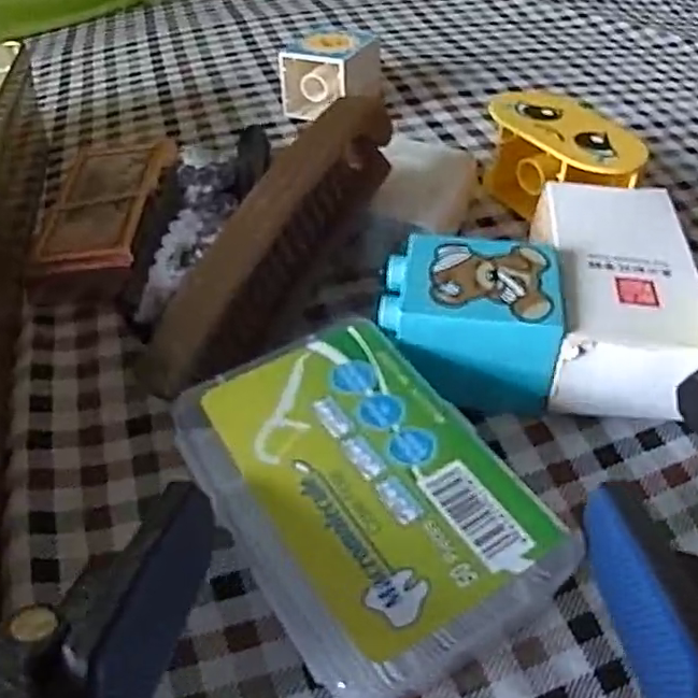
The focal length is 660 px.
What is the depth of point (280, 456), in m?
0.123
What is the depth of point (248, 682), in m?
0.114
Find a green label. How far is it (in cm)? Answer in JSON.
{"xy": [380, 502], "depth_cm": 11.5}
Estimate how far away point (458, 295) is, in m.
0.152
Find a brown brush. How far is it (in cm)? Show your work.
Location: (272, 244)
Endpoints: (231, 217), (316, 277)
Size in the image = √((316 - 231)² + (277 - 217)²) = 104 px
Actual size ≈ 2.7 cm
Distance from the camera = focal length · actual size / size in the image = 660 · 2.7 / 104 = 17.1 cm
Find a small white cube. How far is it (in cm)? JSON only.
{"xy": [326, 72], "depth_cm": 26.6}
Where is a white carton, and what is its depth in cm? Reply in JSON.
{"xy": [632, 287], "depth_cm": 16.2}
